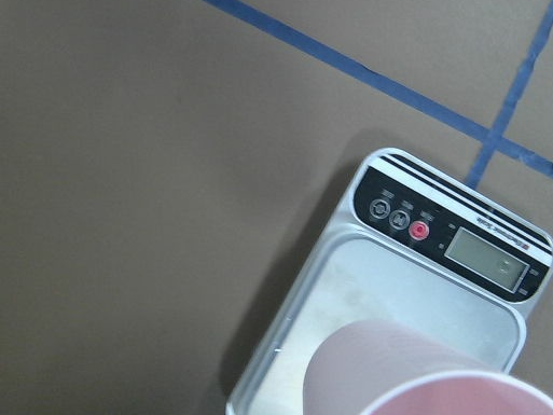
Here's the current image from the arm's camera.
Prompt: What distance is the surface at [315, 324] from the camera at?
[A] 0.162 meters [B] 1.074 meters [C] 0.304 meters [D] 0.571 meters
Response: C

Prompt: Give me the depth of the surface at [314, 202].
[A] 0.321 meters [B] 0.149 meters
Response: A

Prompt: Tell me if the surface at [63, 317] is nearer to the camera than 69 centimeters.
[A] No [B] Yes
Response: B

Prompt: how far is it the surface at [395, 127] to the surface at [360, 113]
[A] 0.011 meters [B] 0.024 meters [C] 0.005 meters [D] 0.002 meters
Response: B

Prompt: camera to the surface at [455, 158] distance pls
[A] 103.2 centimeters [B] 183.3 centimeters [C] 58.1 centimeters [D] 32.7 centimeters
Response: D

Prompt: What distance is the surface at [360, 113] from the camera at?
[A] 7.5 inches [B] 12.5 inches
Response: B

